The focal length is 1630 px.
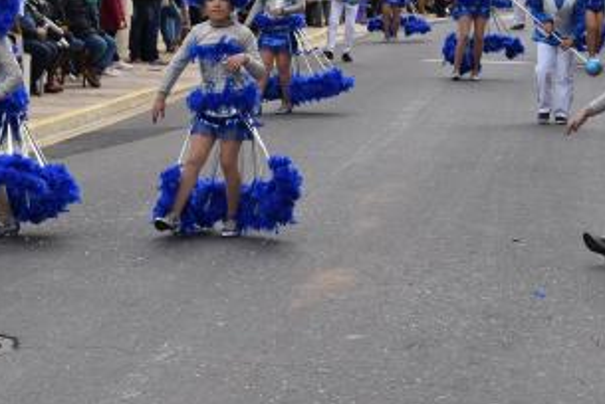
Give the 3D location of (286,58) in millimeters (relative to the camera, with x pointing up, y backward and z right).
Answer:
(1501, -17022, -167)

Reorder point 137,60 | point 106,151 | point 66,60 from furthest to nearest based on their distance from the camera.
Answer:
1. point 137,60
2. point 66,60
3. point 106,151

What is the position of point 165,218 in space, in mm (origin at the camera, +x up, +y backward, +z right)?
(-100, -9854, -820)

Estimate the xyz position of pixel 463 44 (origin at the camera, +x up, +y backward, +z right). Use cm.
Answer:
(207, -2134, 211)

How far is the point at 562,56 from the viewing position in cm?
1605

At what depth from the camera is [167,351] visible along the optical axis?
276 inches

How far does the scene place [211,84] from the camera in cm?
996

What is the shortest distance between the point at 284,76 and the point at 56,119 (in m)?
2.43

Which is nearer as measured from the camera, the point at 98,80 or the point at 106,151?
the point at 106,151

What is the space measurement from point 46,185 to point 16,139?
0.40m

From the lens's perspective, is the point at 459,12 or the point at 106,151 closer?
the point at 106,151

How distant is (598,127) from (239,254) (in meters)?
7.67

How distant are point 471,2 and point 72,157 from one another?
318 inches

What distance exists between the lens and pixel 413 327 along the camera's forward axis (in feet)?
24.6

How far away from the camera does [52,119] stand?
16427mm

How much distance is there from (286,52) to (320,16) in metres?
20.7

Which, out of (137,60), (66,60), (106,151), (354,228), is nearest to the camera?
(354,228)

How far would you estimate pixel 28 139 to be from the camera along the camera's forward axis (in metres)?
10.2

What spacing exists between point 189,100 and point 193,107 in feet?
0.46

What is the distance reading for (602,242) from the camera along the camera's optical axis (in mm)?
9124

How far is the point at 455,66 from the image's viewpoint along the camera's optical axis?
2157 cm

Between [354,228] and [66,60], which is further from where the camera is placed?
[66,60]

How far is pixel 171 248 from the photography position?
9.51 meters
